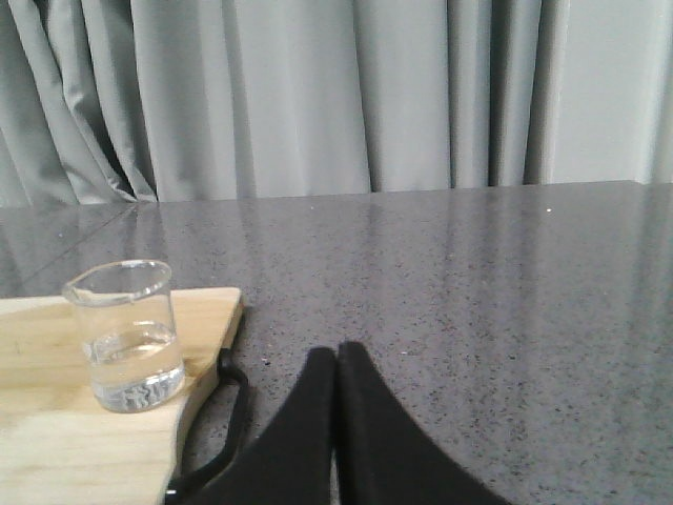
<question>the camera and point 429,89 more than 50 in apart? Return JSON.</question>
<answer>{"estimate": false}</answer>
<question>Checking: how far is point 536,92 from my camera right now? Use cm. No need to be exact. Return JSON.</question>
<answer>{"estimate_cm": 69}</answer>
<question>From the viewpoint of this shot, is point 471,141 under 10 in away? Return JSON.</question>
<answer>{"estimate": false}</answer>
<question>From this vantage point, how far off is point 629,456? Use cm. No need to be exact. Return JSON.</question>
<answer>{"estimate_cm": 23}</answer>
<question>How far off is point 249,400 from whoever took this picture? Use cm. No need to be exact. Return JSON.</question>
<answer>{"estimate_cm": 29}</answer>
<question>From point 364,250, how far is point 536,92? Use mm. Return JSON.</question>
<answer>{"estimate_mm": 369}</answer>
